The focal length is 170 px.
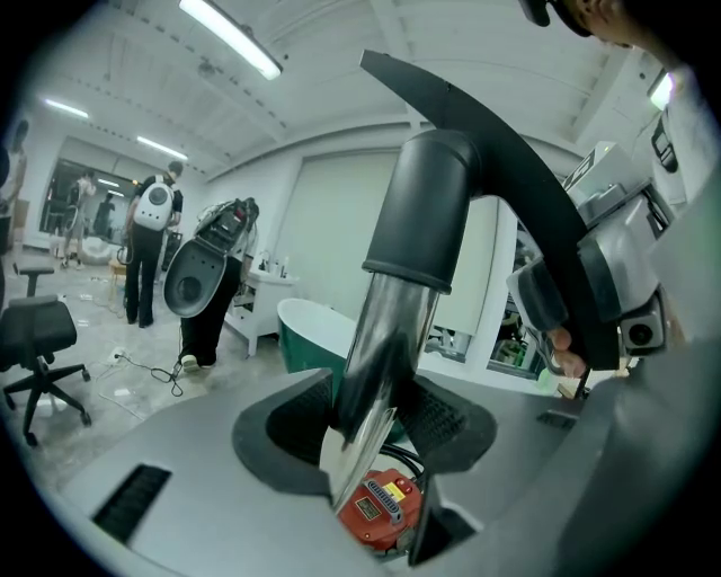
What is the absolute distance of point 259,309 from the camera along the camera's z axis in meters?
1.419

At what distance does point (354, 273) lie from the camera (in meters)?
1.789

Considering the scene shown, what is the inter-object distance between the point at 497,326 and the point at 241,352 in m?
2.241

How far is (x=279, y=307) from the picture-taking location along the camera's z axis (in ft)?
3.398

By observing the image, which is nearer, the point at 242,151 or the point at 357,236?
the point at 357,236

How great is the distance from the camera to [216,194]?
3.007 m

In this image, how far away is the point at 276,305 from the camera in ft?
5.238

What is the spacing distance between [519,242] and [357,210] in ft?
5.627

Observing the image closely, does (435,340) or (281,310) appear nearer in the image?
(281,310)

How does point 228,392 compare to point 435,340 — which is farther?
point 435,340

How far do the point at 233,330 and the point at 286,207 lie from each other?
179.6 centimetres

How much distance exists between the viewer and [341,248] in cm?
186.6

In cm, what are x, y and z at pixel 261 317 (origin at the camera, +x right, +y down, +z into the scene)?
(-94.9, 30.2, 145.7)

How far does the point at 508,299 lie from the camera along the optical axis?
4.193ft

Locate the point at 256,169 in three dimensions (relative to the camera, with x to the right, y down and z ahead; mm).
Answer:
(-1942, -2116, 2462)

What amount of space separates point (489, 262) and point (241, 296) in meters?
2.210

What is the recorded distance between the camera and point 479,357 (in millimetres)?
1129
